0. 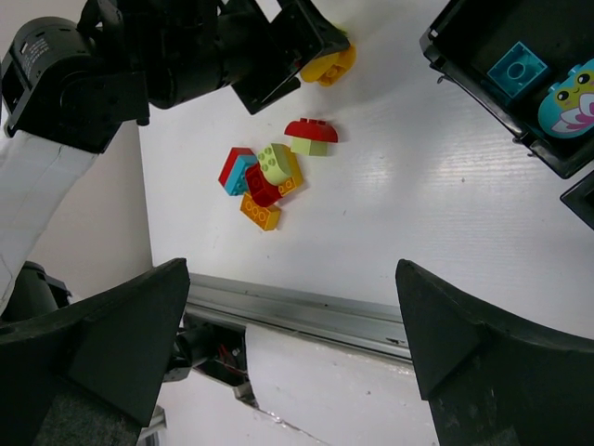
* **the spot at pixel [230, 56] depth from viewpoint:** 302 mm.
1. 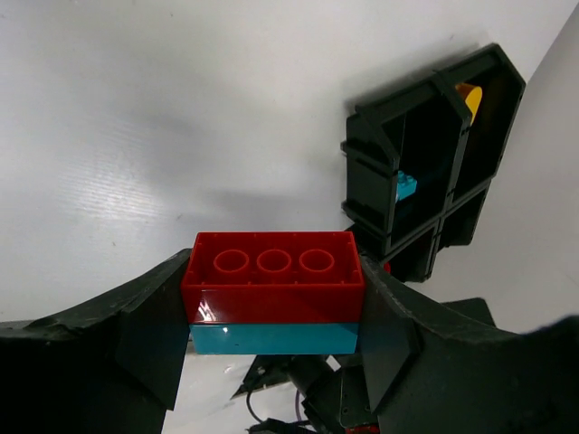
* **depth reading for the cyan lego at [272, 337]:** 135 mm.
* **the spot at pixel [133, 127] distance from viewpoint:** 258 mm.
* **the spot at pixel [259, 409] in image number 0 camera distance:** 616 mm.
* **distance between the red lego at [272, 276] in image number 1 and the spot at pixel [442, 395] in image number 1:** 71 mm.
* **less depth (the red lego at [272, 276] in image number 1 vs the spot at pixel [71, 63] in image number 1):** The red lego at [272, 276] in image number 1.
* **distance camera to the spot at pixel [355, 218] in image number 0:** 439 mm.
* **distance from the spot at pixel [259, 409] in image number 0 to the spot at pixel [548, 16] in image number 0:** 646 mm.
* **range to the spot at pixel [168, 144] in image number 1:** 281 mm.
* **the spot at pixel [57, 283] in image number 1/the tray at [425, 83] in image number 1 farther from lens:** The tray at [425, 83] in image number 1.
